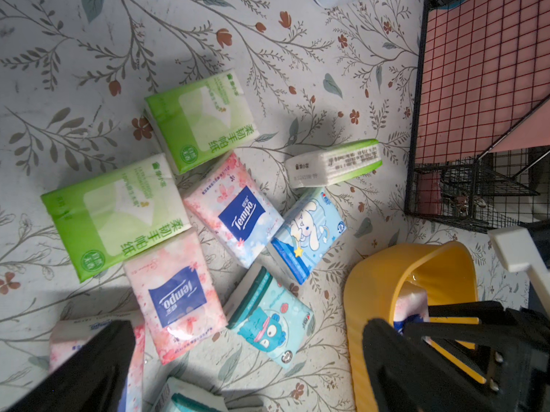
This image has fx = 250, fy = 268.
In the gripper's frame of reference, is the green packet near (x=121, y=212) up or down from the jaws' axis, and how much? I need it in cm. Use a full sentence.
In the wrist view, the vertical jog that puts the tool tip in line with the green packet near (x=121, y=212) is 0.9 cm up.
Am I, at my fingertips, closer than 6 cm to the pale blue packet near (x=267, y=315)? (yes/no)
No.
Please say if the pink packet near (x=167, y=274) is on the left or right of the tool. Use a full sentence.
Relative to the end effector, the pink packet near (x=167, y=274) falls on the left.
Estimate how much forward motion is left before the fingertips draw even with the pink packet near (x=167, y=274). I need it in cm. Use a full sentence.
The approach depth from the fingertips to the pink packet near (x=167, y=274) is about 6.2 cm.
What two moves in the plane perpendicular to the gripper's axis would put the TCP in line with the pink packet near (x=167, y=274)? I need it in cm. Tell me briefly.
It's 5.1 cm left and 3.2 cm down.
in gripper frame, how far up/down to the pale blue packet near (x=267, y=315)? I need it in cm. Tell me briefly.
Shift 8.7 cm down.
